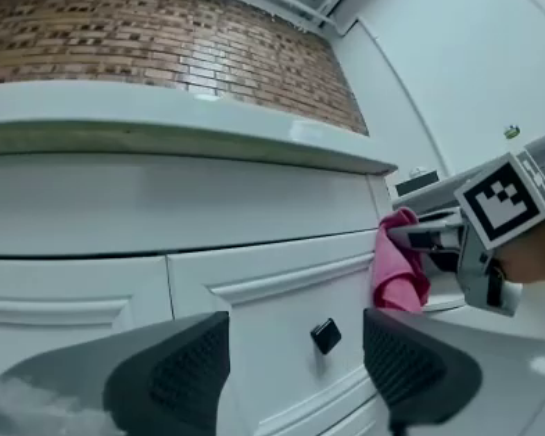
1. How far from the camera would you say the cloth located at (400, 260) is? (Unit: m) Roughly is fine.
around 0.23 meters
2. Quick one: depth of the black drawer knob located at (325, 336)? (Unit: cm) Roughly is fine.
around 20 centimeters
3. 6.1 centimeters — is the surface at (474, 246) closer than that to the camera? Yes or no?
no
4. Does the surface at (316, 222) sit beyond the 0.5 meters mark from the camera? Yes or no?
no
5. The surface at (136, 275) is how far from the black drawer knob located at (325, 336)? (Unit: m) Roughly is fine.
around 0.18 meters
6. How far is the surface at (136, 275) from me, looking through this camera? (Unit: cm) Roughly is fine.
around 15 centimeters
